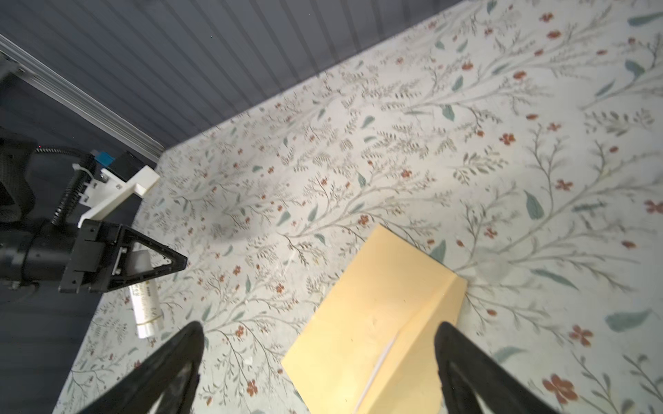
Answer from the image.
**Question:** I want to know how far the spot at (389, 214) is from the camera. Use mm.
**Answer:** 329 millimeters

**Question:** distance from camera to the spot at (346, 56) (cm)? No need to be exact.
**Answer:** 57 centimeters

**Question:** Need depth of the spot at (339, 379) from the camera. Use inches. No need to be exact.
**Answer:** 11 inches

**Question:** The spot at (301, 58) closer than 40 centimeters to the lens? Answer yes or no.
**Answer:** no

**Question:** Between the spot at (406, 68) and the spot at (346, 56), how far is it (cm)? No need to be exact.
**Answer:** 19 centimeters

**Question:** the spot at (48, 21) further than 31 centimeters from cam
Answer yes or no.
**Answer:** yes

